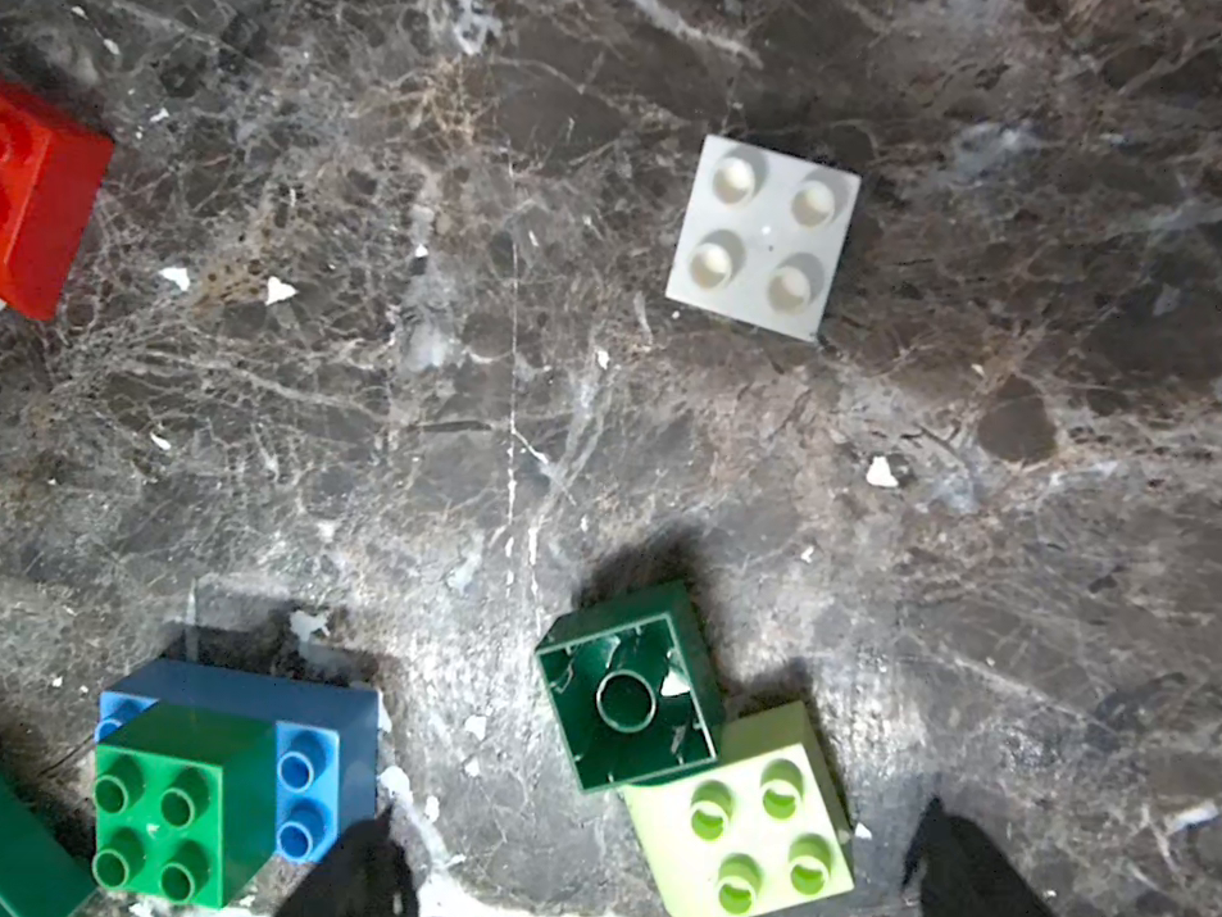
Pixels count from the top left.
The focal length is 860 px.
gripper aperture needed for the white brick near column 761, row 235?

Around 3 centimeters

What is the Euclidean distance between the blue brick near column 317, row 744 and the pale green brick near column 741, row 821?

Around 10 centimeters

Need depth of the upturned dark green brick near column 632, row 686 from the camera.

Around 19 centimeters

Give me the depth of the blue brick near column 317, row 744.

Around 20 centimeters

